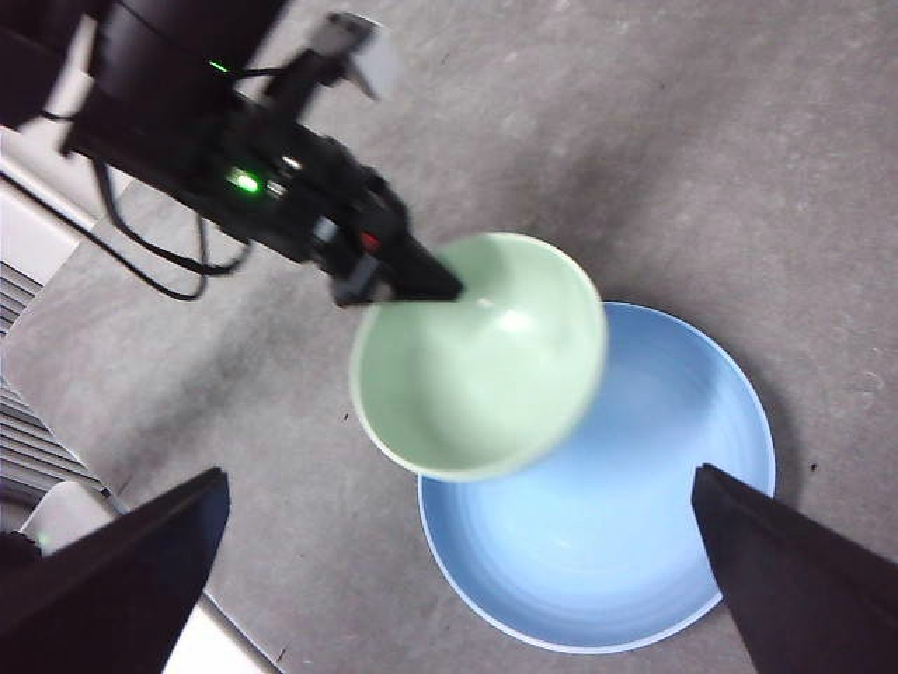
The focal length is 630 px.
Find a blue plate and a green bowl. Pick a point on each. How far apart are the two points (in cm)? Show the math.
Blue plate: pixel (575, 551), depth: about 35.3 cm
Green bowl: pixel (472, 385), depth: about 37.6 cm
Gap in the image plane: about 10.7 cm
Depth gap = 37.6 - 35.3 = 2.3 cm
Straight-line distance = sqrt(gap in the image plane^2 + depth gap^2) = sqrt(10.7^2 + 2.3^2) = 10.9 cm
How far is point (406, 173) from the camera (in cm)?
57.5
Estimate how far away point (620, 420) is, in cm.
37.7
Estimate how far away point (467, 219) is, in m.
0.515
